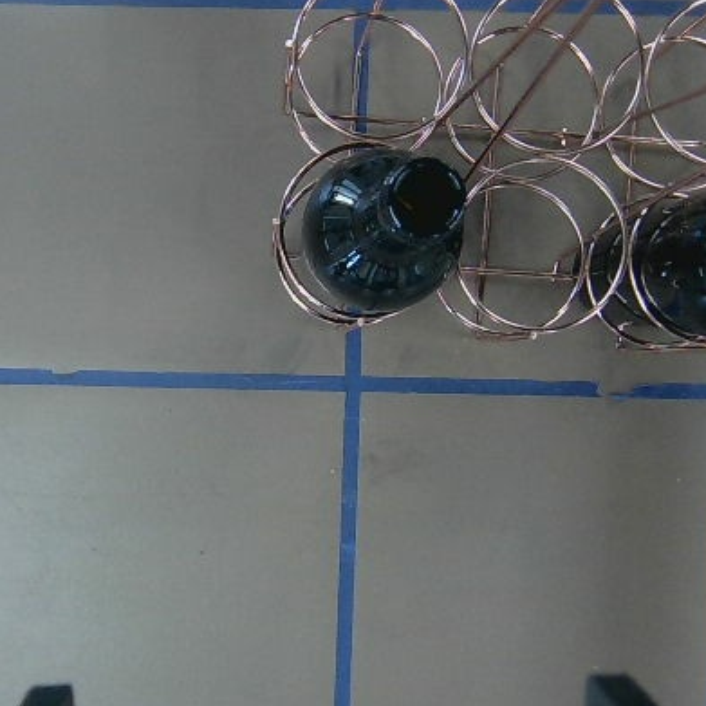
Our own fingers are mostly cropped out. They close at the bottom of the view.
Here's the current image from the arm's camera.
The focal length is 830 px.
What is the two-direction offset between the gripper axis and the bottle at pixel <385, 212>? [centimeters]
2.8 cm to the right, then 10.7 cm up.
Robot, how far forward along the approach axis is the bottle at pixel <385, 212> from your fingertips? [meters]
0.124 m.
